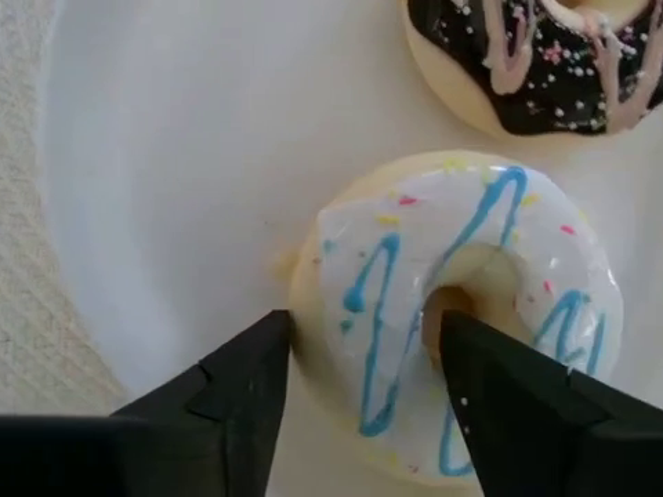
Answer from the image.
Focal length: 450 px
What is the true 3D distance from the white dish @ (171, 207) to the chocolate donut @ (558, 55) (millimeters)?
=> About 98 millimeters
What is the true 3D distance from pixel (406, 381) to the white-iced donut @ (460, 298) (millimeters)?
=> About 27 millimeters
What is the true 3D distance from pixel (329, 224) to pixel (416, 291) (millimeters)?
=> About 24 millimeters
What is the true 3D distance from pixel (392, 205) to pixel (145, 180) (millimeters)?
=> About 59 millimeters
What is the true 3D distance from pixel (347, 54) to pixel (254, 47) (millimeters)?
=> About 24 millimeters
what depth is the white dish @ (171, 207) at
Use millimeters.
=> About 108 millimeters
